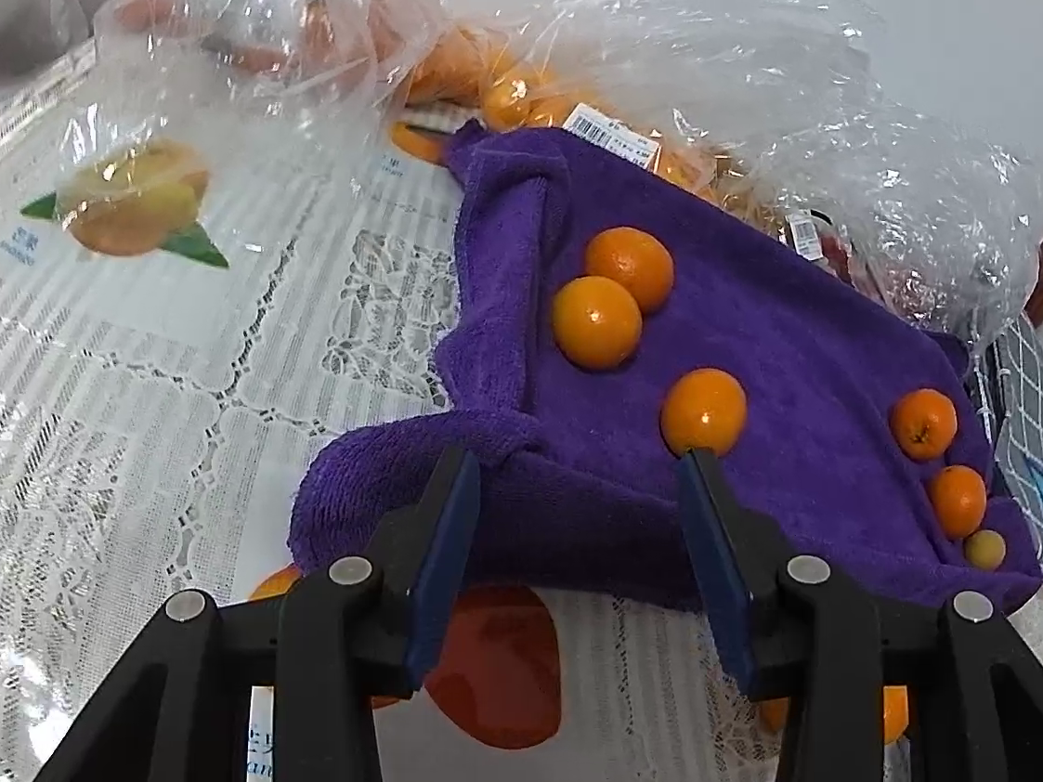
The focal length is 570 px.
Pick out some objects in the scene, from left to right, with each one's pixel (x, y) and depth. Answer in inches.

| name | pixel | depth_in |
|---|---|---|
| orange fruit | [455, 69] | 12.6 |
| orange fruit | [506, 105] | 12.8 |
| orange fruit | [549, 110] | 13.1 |
| purple towel | [580, 492] | 5.3 |
| orange fruit | [597, 324] | 8.0 |
| orange fruit | [632, 257] | 9.4 |
| orange fruit | [706, 408] | 7.7 |
| orange fruit | [773, 714] | 5.7 |
| orange fruit | [923, 423] | 11.0 |
| orange fruit | [958, 495] | 9.5 |
| orange fruit | [985, 550] | 9.4 |

